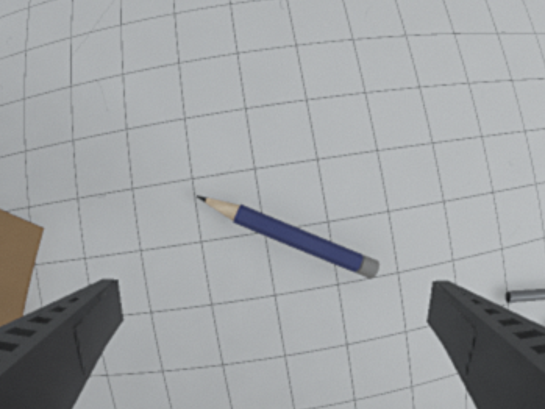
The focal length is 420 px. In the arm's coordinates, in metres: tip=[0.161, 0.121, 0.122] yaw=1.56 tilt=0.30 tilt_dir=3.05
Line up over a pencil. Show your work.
Pencil: at (295, 238)
Where the gripper would land: (271, 277)
Gap right in the picture ≈ 0.012 m
Gap up in the picture ≈ 0.020 m
Picture right, in the arm's axes = (cos(yaw), sin(yaw)) = (cos(1.56), sin(1.56)) = (0.011, 1.000)
Picture up, in the arm's axes = (-sin(yaw), cos(yaw)) = (-1.000, 0.011)
Move = gap right × picture right + gap up × picture up = 0.012 × (0.011, 1.000) + 0.020 × (-1.000, 0.011) = (-0.020, 0.012) m
Goal = tip + move = (0.161, 0.121) + (-0.020, 0.012) = (0.141, 0.133) m
Distance to move = √((-0.020)² + 0.012²) = 0.023 m
Already lined up (within 0.02 m)? 0.023 ≥ 0.02, so no
